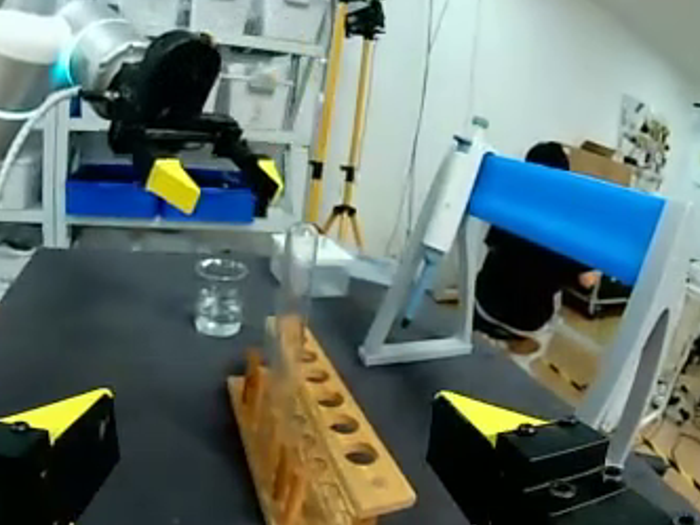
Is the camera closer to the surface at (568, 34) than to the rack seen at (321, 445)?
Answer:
No
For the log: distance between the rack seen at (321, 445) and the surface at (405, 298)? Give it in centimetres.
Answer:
Around 26.8 centimetres
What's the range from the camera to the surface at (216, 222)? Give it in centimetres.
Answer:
Around 186.6 centimetres
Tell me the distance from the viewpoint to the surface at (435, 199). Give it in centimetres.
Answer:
Around 49.0 centimetres
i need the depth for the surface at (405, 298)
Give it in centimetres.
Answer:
Around 51.7 centimetres
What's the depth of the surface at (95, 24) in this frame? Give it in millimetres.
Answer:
Around 379 millimetres
